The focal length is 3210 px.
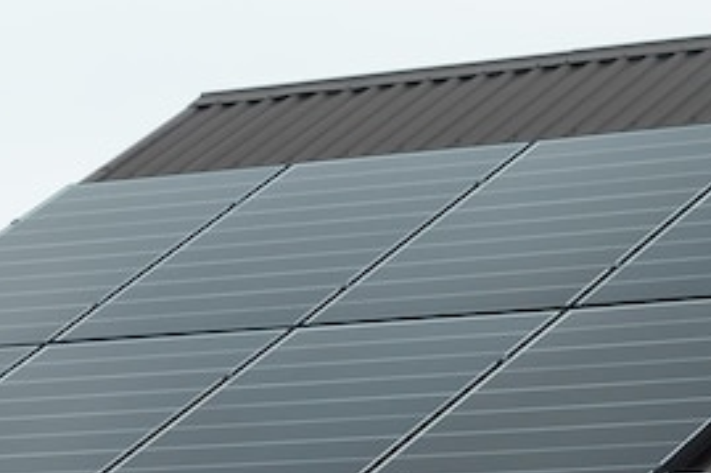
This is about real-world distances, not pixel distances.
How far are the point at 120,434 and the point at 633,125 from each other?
13.7 ft

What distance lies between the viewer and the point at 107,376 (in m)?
14.8

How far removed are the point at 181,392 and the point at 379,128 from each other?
4.25 meters

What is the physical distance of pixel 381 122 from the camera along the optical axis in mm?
18413

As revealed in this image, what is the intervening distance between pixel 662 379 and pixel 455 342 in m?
1.23

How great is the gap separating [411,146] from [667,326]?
4359mm

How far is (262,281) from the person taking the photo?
1546 cm

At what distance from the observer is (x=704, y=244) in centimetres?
1443

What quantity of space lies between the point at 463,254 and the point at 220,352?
1.27 m

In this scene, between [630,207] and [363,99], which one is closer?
[630,207]

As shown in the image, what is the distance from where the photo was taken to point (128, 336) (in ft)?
49.9

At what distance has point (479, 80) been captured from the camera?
18777 mm

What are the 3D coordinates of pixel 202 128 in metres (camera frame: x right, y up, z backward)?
(-0.92, 0.65, -19.27)

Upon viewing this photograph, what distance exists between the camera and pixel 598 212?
15261 mm

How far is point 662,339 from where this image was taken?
534 inches

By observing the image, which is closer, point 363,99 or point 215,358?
point 215,358

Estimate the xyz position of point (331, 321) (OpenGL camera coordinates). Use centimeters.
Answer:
(-11, -39, -1475)

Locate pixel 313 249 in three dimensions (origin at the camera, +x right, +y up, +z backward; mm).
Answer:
(-208, -65, -15809)

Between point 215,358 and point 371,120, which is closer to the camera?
point 215,358

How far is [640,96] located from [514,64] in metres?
1.40

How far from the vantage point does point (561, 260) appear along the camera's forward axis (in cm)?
1478
